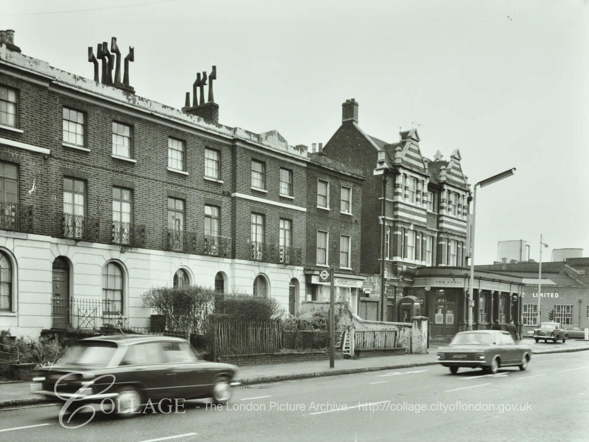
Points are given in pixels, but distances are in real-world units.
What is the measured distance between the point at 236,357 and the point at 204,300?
103 inches

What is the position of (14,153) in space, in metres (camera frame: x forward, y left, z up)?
(20.99, 9.22, 2.24)

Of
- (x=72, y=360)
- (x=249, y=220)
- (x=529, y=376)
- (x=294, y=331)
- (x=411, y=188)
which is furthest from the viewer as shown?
(x=411, y=188)

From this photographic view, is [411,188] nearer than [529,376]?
No

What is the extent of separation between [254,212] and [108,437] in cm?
2222

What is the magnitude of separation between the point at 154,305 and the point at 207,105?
425 inches

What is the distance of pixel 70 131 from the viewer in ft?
77.7

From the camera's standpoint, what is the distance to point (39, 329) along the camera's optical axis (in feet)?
70.0

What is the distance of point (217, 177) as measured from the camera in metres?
29.9

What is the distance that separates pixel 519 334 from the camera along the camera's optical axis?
51211 millimetres

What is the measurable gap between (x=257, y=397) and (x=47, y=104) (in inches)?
536

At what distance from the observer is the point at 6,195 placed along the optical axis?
20739 millimetres

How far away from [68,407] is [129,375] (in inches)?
44.6

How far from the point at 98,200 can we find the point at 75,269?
285cm

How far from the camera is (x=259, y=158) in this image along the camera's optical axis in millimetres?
31829

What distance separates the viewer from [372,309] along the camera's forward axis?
40.3m

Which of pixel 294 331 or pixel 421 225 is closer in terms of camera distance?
pixel 294 331

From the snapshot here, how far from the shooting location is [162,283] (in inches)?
1040

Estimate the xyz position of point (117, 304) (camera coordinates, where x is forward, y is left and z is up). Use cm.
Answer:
(2482, 690, -326)

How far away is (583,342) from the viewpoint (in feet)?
167

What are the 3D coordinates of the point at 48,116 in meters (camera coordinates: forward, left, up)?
(22.24, 8.61, 3.63)

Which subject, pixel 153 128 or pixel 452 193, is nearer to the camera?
pixel 153 128

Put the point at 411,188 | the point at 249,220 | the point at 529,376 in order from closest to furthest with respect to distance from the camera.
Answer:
1. the point at 529,376
2. the point at 249,220
3. the point at 411,188
